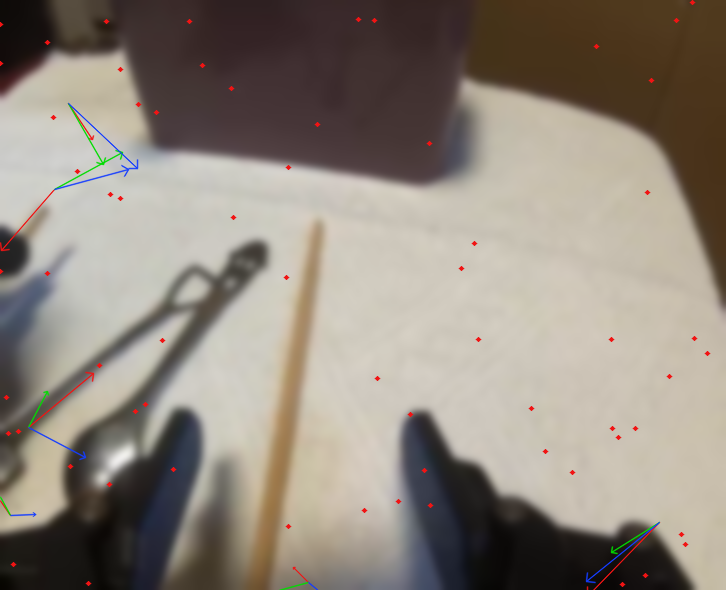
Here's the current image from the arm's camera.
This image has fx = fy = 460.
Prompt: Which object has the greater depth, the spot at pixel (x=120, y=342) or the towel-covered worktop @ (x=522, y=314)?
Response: the towel-covered worktop @ (x=522, y=314)

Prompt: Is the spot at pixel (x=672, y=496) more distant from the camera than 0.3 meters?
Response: nope

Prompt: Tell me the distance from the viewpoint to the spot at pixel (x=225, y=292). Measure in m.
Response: 0.188 meters

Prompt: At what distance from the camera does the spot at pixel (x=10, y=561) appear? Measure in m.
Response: 0.055 meters

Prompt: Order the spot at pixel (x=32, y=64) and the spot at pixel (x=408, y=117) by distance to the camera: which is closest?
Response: the spot at pixel (x=408, y=117)

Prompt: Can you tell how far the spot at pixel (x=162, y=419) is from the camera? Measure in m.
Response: 0.150 meters

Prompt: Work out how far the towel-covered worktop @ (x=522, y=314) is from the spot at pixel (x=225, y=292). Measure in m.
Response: 0.127 meters

